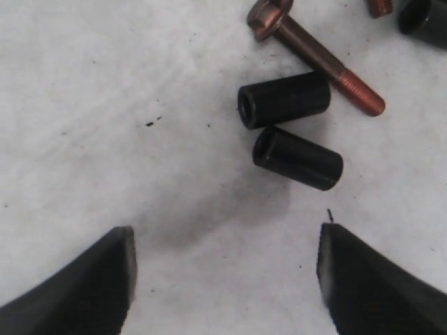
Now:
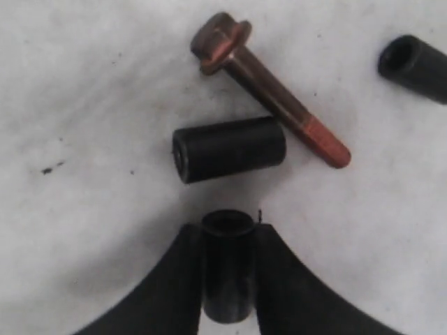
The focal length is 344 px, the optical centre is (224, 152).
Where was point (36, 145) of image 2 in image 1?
[140, 107]
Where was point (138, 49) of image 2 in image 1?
[207, 28]
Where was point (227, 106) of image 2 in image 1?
[277, 68]
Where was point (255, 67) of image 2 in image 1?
[297, 32]
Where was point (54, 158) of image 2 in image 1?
[154, 115]
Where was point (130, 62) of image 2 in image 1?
[202, 39]
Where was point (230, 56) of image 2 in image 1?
[278, 23]
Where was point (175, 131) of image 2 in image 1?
[240, 88]
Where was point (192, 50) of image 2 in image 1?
[248, 23]
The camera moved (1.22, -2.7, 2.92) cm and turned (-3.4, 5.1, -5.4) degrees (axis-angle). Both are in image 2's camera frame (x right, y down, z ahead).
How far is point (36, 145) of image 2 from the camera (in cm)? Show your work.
In image 1: (140, 107)
Lens distortion: small
With the camera's turn undone = (140, 107) rotated by (3.4, -5.1, 5.4) degrees = (112, 75)
Parallax in x = 112 - 36 = 76 px
Pixels from centre = 112 - 224 = -112 px
Depth = (focal length × move right - pixels from centre × move ahead) / parallax = (344 × 1.22 - (-112) × 2.92) / 76 = (419.68 - (-327.04)) / 76 = 746.72 / 76 = 9.8 cm
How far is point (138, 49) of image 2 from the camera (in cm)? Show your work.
In image 1: (207, 28)
Lens distortion: small
With the camera's turn undone = (207, 28) rotated by (3.4, -5.1, 5.4) degrees = (188, 1)
Parallax in x = 188 - 138 = 50 px
Pixels from centre = 188 - 224 = -36 px
Depth = (focal length × move right - pixels from centre × move ahead) / parallax = (344 × 1.22 - (-36) × 2.92) / 50 = (419.68 - (-105.12)) / 50 = 524.8 / 50 = 10.5 cm
